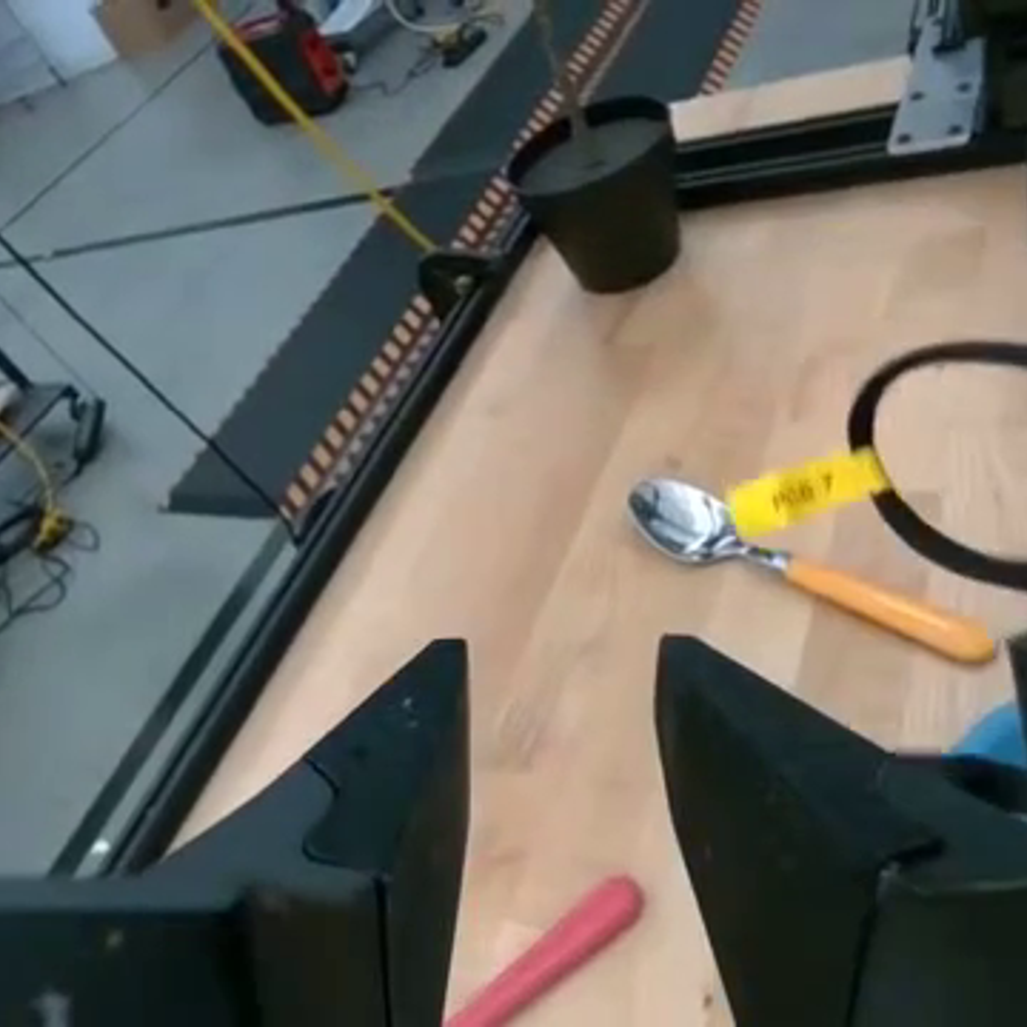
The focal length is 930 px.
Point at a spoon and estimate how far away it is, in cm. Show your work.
Position in the image: (686, 517)
Edges: (632, 497), (971, 661)
Apparent span = sqrt((971 - 632)^2 + (661 - 497)^2) = 377 px
True span ≈ 17.9 cm
Depth = focal length * true span / apparent span = 930 * 17.9 / 377 = 44.2 cm
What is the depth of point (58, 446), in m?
2.917
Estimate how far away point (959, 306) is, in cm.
52.8
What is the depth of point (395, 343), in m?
2.459
